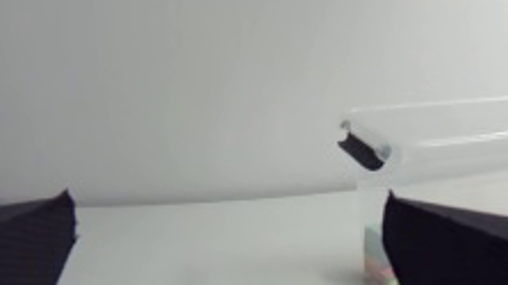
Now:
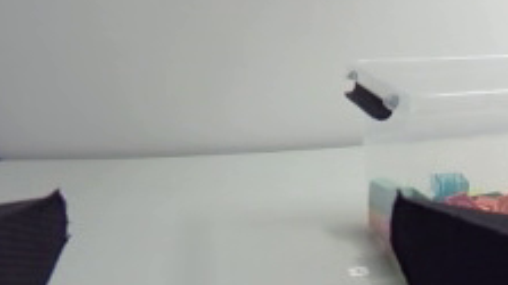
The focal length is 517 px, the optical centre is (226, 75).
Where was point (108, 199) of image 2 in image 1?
[104, 244]
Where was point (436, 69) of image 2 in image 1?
[427, 114]
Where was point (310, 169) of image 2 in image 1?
[305, 215]
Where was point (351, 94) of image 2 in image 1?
[344, 143]
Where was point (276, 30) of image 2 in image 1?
[269, 78]
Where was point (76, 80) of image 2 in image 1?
[71, 128]
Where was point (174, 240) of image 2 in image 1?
out of view
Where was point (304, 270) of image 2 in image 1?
out of view
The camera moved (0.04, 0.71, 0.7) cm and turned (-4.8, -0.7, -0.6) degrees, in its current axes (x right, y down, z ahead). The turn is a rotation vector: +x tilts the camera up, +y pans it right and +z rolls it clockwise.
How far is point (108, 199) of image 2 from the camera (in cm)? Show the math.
Same point in image 1: (104, 244)
Lens distortion: too large to triangulate
Depth ≈ 63.3 cm
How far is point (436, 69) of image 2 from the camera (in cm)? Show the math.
Same point in image 1: (427, 114)
Lens distortion: too large to triangulate
Depth ≈ 52.0 cm
